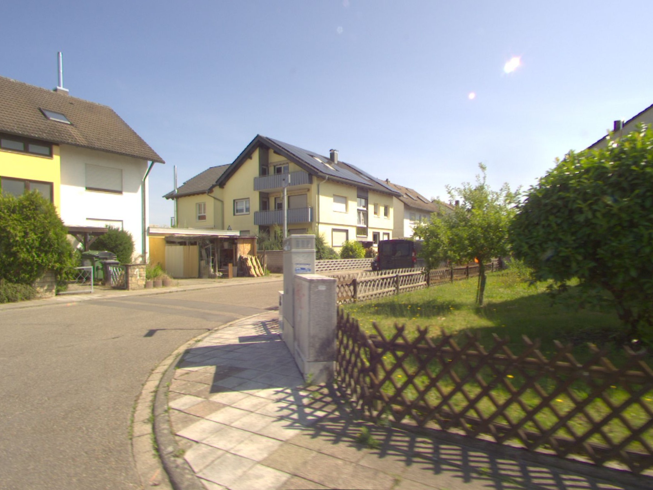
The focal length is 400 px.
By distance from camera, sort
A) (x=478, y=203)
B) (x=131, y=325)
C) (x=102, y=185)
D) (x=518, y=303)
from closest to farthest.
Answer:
(x=131, y=325) → (x=478, y=203) → (x=518, y=303) → (x=102, y=185)

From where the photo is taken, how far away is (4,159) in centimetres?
1779

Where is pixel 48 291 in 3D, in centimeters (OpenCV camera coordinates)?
(-944, 152, 1361)

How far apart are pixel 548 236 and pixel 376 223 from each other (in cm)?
3423

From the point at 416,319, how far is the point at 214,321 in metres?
4.24

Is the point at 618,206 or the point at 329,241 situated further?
the point at 329,241

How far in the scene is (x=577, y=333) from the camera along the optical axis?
20.1 ft

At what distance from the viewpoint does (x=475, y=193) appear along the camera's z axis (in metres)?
8.91

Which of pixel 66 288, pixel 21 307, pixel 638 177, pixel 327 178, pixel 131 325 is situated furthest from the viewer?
pixel 327 178

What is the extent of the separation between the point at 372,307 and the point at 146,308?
6.17 metres

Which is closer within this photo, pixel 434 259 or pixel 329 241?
pixel 434 259

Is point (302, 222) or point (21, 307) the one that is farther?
point (302, 222)

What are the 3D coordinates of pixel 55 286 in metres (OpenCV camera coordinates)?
(-9.30, 1.37, 13.78)

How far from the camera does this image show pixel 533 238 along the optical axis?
17.1 ft

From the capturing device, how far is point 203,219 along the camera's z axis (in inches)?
1497

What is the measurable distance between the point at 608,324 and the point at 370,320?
396 cm

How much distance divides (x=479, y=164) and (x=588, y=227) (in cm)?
506

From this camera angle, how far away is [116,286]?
16.5 metres

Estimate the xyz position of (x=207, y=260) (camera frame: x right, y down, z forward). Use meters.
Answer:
(-6.85, 0.84, 23.02)

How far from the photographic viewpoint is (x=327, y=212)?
3207cm

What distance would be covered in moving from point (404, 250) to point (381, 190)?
19.2m

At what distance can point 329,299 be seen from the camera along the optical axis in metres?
4.30

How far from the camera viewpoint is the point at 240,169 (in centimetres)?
3590
